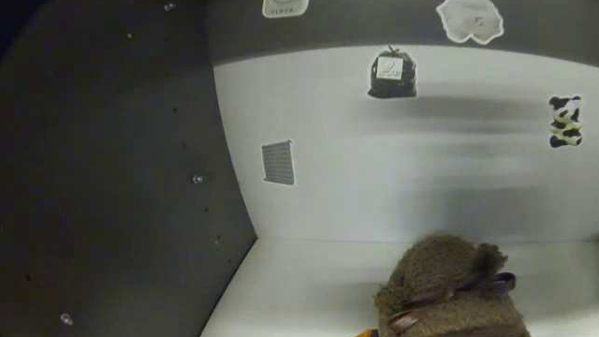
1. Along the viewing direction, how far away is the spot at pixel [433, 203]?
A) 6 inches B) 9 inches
B) 9 inches
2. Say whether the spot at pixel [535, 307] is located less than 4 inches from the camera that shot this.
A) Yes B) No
B) No
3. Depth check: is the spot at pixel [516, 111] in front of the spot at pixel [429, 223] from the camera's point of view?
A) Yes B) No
A) Yes
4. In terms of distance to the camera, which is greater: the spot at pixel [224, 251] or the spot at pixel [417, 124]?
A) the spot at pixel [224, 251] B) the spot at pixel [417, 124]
A) the spot at pixel [224, 251]
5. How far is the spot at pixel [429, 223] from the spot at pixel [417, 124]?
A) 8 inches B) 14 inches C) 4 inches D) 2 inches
C) 4 inches
